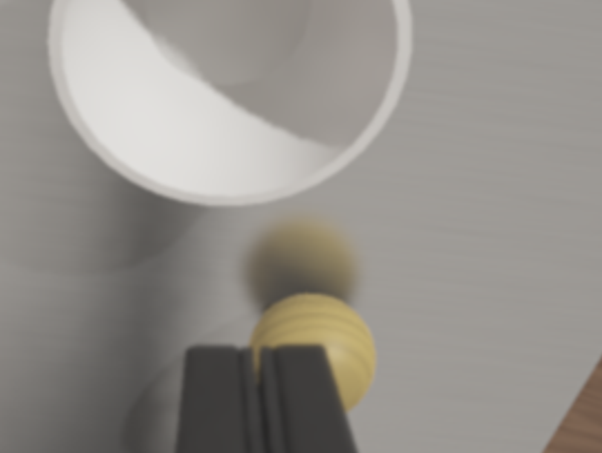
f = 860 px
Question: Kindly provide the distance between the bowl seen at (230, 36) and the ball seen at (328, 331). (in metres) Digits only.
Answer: 0.090

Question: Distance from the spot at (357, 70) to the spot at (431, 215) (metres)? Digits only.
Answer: 0.067

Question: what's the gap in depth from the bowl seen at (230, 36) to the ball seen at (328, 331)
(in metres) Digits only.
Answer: 0.034

